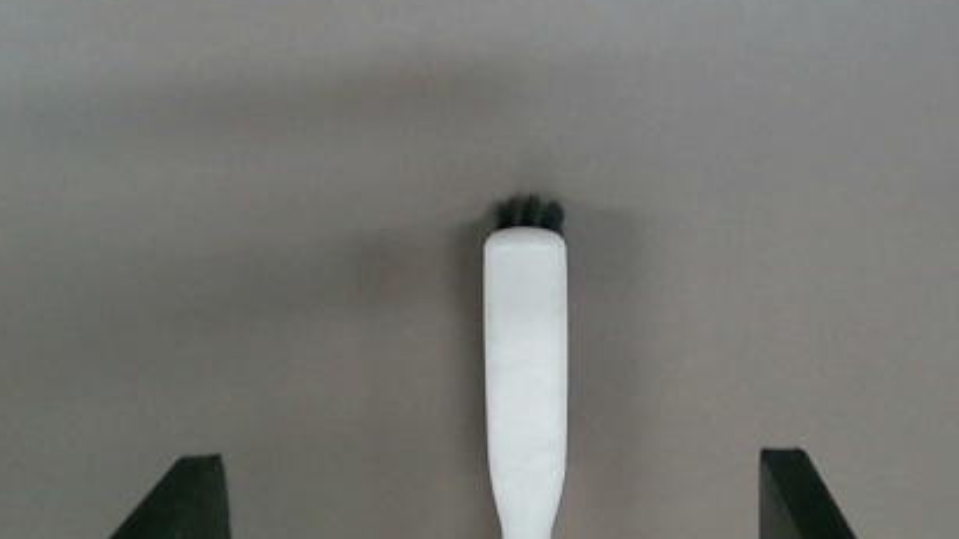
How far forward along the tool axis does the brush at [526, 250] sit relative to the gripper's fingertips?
24.3 centimeters.
